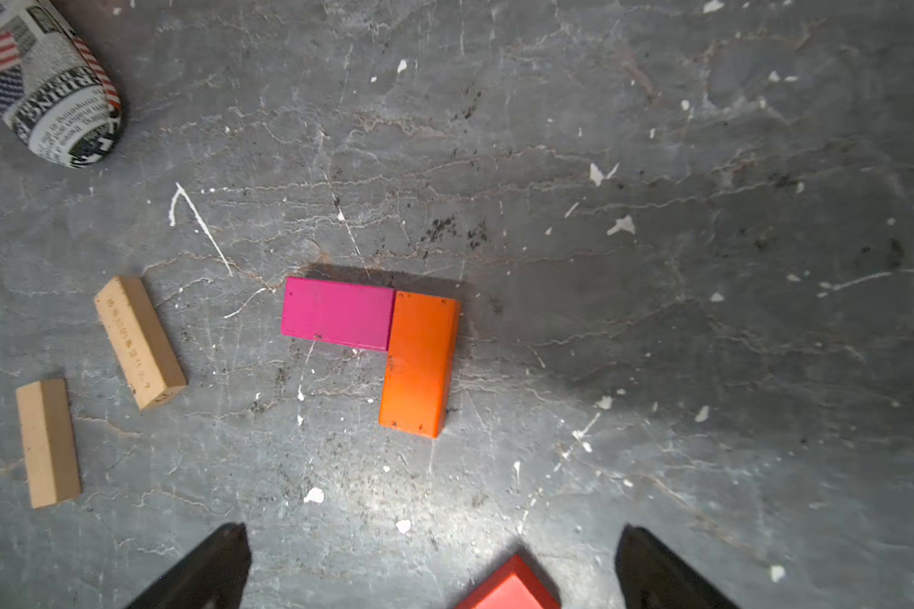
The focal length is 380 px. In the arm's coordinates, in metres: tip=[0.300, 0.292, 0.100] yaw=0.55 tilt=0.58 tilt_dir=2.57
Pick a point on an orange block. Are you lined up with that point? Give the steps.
Orange block: at (426, 317)
Spot straight below the gripper: (492, 452)
Offset right in the image: about -0.027 m
Offset up in the image: about 0.059 m
Image right, in the arm's axes = (cos(yaw), sin(yaw)) = (cos(0.55), sin(0.55)) = (0.853, 0.523)
Image up, in the arm's axes = (-sin(yaw), cos(yaw)) = (-0.523, 0.853)
Move = offset right * image right + offset up * image up = -0.027 * (0.853, 0.523) + 0.059 * (-0.523, 0.853) = (-0.054, 0.036) m
Target = tip + move = (0.300, 0.292) + (-0.054, 0.036) = (0.246, 0.328) m
Distance to move = sqrt((-0.054)^2 + 0.036^2) = 0.065 m
Lined up (within 0.02 m)? 0.065 >= 0.02, so no
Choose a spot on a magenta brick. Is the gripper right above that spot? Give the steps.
Magenta brick: at (331, 312)
Spot straight below the gripper: (492, 452)
Offset right in the image: about -0.076 m
Offset up in the image: about 0.062 m
Image right, in the arm's axes = (cos(yaw), sin(yaw)) = (cos(0.55), sin(0.55)) = (0.853, 0.523)
Image up, in the arm's axes = (-sin(yaw), cos(yaw)) = (-0.523, 0.853)
Move = offset right * image right + offset up * image up = -0.076 * (0.853, 0.523) + 0.062 * (-0.523, 0.853) = (-0.097, 0.013) m
Target = tip + move = (0.300, 0.292) + (-0.097, 0.013) = (0.203, 0.305) m
Distance to move = sqrt((-0.097)^2 + 0.013^2) = 0.098 m
Lined up (within 0.02 m)? 0.098 >= 0.02, so no
